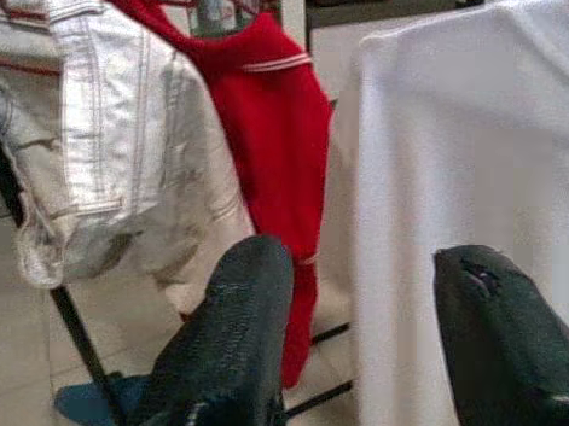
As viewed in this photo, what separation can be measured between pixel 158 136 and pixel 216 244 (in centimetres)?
15.9

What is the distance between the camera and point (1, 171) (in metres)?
0.579

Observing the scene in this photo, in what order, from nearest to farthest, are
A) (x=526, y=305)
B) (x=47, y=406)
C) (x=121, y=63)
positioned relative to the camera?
1. (x=526, y=305)
2. (x=121, y=63)
3. (x=47, y=406)

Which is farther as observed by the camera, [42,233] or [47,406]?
[47,406]

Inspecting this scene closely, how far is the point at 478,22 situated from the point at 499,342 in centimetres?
21.9

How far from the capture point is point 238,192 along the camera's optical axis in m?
0.604

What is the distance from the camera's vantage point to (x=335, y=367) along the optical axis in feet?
3.422

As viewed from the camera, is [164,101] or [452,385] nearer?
[452,385]

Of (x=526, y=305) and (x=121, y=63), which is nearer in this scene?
(x=526, y=305)

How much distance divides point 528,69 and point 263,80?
1.141 ft

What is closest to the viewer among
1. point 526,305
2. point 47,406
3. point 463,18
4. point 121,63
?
point 526,305

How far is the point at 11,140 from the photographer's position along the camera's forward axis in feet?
2.024

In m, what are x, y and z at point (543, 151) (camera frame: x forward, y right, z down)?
(0.252, 0.137, -0.033)

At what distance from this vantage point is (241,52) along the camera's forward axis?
21.06 inches

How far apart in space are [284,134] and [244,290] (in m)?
0.493

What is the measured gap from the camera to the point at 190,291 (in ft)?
2.312

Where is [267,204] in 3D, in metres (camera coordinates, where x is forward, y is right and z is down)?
(0.610, -0.020, -0.010)

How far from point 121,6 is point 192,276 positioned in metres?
0.348

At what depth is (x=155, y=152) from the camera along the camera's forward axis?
21.01 inches

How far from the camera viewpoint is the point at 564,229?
0.254 metres

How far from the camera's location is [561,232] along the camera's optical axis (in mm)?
255

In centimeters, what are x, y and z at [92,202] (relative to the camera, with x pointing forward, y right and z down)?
(50.8, -19.0, -1.0)

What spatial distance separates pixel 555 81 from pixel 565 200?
0.063m
